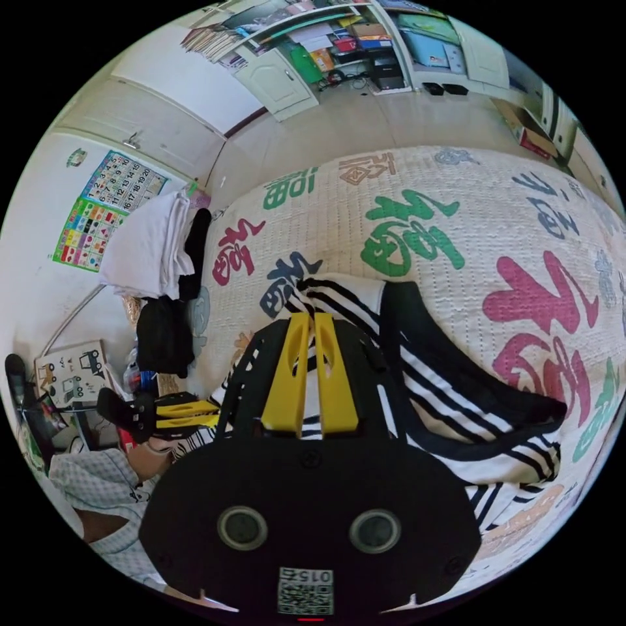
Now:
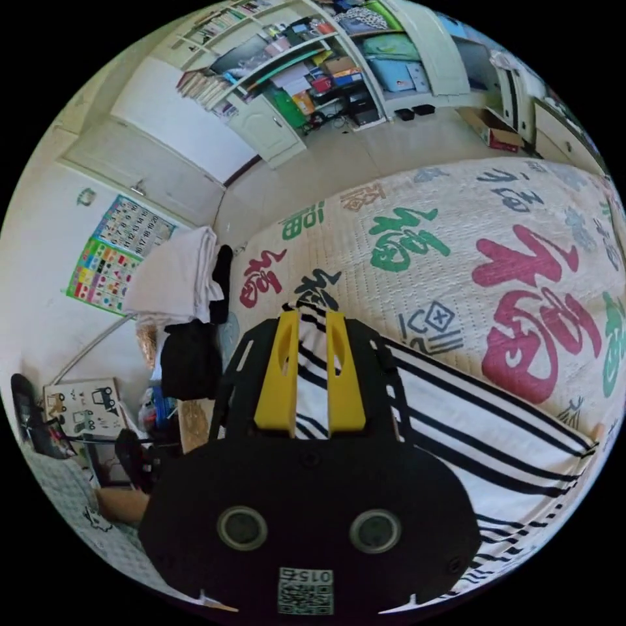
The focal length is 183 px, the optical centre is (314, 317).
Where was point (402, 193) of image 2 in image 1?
[417, 173]
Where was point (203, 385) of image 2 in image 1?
[173, 363]
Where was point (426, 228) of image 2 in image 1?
[439, 225]
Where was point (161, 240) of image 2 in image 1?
[151, 194]
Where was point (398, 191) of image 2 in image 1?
[412, 168]
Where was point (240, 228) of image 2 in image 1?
[234, 183]
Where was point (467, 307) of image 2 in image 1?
[466, 343]
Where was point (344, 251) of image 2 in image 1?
[331, 234]
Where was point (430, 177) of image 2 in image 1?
[456, 161]
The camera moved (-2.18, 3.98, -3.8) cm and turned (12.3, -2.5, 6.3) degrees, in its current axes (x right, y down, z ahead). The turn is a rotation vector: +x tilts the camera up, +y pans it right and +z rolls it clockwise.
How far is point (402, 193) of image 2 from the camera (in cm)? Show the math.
In image 1: (417, 173)
Lens distortion: too large to triangulate
Depth: about 20.7 cm
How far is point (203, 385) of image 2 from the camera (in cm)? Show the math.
In image 1: (173, 363)
Lens distortion: too large to triangulate
Depth: about 28.9 cm
